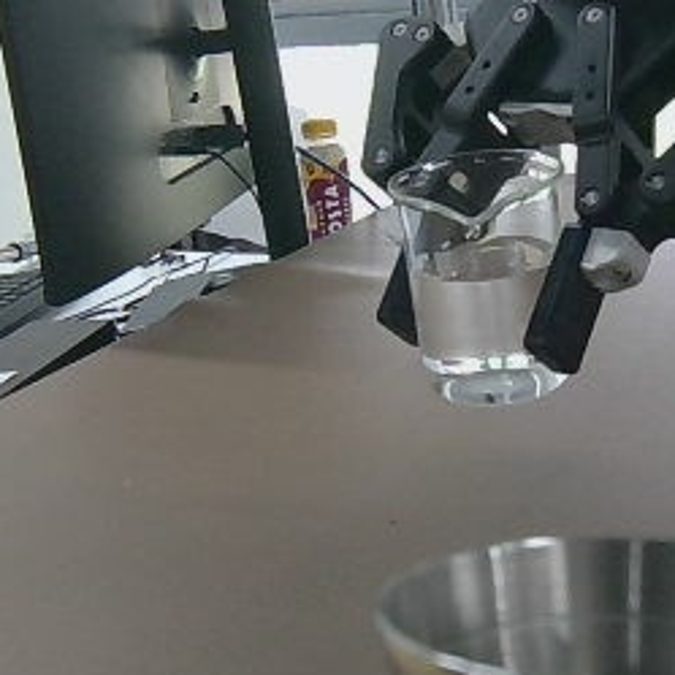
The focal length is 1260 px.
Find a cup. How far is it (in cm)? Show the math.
Pixel: (478, 212)
Opposite edges: (474, 153), (477, 405)
Span in pixels = sqrt((477 - 474)^2 + (405 - 153)^2) = 252 px
Physical span ≈ 7.0 cm
Distance = focal length * physical span / span in pixels = 1260 * 7.0 / 252 = 35.0 cm
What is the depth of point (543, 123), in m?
0.372
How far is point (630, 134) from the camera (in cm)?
35.3
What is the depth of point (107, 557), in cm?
61.0
